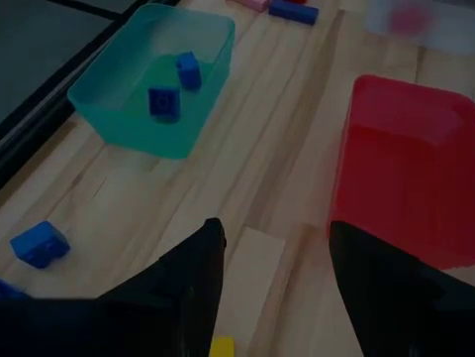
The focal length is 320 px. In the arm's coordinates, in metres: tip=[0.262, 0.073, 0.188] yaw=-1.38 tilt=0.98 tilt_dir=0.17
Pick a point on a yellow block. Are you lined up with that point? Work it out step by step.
Yellow block: at (225, 342)
Going straight down, the gripper lands at: (256, 340)
Offset right in the picture: about -0.025 m
Offset up in the picture: about -0.004 m
Picture right, in the arm's axes = (cos(yaw), sin(yaw)) = (cos(-1.38), sin(-1.38)) = (0.190, -0.982)
Picture up, in the arm's axes = (-sin(yaw), cos(yaw)) = (0.982, 0.190)
Move = offset right * picture right + offset up * picture up = -0.025 * (0.190, -0.982) + (-0.004) * (0.982, 0.190) = (-0.009, 0.024) m
New position = tip + move = (0.262, 0.073) + (-0.009, 0.024) = (0.253, 0.097) m
Length of the move = sqrt((-0.009)^2 + 0.024^2) = 0.026 m
Lined up (within 0.02 m)? 0.026 >= 0.02, so no
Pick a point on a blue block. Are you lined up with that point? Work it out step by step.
Blue block: at (40, 246)
Going straight down, the gripper lands at: (256, 340)
Offset right in the picture: about -0.185 m
Offset up in the picture: about 0.064 m
Picture right, in the arm's axes = (cos(yaw), sin(yaw)) = (cos(-1.38), sin(-1.38)) = (0.190, -0.982)
Picture up, in the arm's axes = (-sin(yaw), cos(yaw)) = (0.982, 0.190)
Move = offset right * picture right + offset up * picture up = -0.185 * (0.190, -0.982) + 0.064 * (0.982, 0.190) = (0.028, 0.194) m
New position = tip + move = (0.262, 0.073) + (0.028, 0.194) = (0.290, 0.267) m
Length of the move = sqrt(0.028^2 + 0.194^2) = 0.196 m
Lined up (within 0.02 m)? 0.196 >= 0.02, so no
